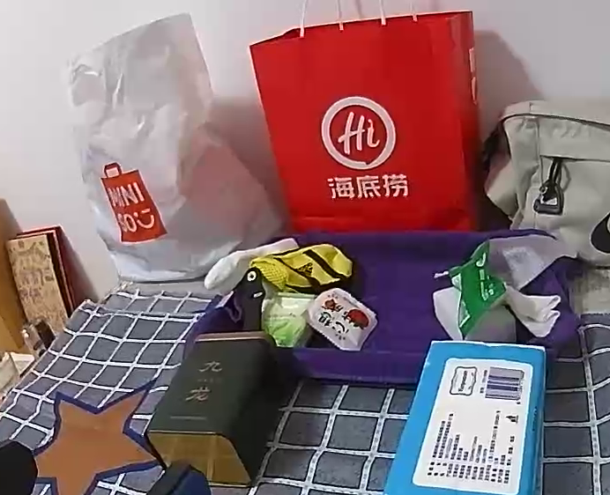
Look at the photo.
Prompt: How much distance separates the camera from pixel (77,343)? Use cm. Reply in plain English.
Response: Pixel (77,343) sits 63.6 cm from the camera.

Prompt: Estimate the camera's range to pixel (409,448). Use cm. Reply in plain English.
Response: From the viewpoint of this photo, pixel (409,448) is 32.2 cm away.

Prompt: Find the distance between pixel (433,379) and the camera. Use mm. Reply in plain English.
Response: In camera coordinates, pixel (433,379) has a depth of 371 mm.

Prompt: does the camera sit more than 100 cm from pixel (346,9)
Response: No.

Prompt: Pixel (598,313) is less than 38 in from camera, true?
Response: Yes.

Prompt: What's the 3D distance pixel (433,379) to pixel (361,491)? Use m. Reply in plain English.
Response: As the crow flies, pixel (433,379) to pixel (361,491) is 0.099 m.

